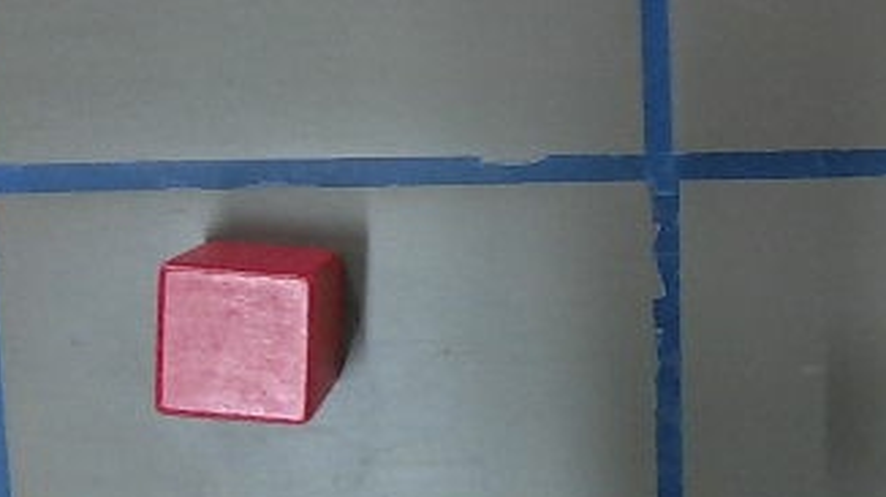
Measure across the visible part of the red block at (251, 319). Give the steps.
Actual span: about 5.7 cm
Edge pixels: (247, 420), (254, 247)
Span in pixels = sqrt((254 - 247)^2 + (420 - 247)^2) = 173 px
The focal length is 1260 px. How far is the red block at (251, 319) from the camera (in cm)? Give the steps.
Depth = focal length * actual span / span in pixels = 1260 * 5.7 / 173 = 41.5 cm
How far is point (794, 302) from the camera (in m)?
0.449
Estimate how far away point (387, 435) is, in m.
0.452
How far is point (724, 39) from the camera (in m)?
0.436
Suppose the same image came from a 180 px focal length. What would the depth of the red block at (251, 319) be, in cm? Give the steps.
Depth = focal length * actual span / span in pixels = 180 * 5.7 / 173 = 5.9 cm
